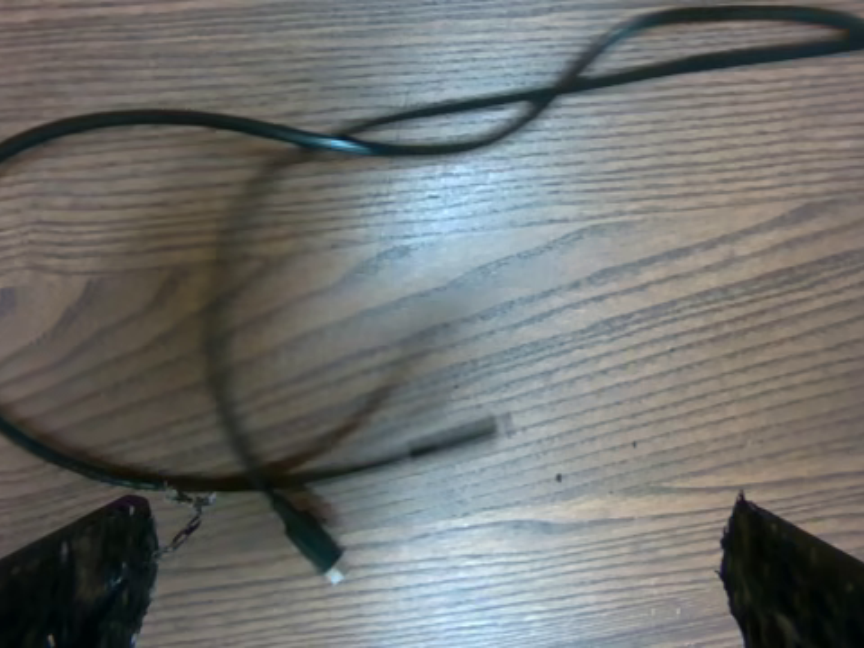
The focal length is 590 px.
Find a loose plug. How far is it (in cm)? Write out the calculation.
Position in the image: (314, 544)
Endpoints: (269, 489), (340, 573)
Span in the image = √((340 - 269)² + (573 - 489)²) = 110 px
Actual span ≈ 4.9 cm
Distance from the camera = focal length · actual span / span in the image = 590 · 4.9 / 110 = 26.3 cm
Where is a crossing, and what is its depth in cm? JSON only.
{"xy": [551, 92], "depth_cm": 23.0}
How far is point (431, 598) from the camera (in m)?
0.26
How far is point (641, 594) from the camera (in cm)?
27.5
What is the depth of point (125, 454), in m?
0.23
